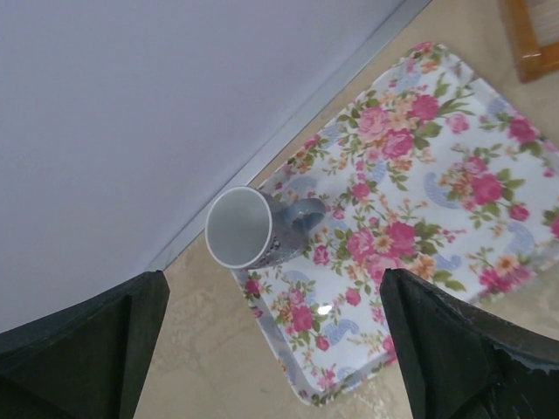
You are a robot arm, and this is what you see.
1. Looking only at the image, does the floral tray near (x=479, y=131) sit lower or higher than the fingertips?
In the image, the floral tray near (x=479, y=131) appears higher than the fingertips.
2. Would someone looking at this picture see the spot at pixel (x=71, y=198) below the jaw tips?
No.
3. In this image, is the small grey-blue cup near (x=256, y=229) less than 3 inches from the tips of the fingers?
no
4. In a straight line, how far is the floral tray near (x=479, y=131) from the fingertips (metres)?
The floral tray near (x=479, y=131) sits 0.251 metres from the gripper's fingertips.
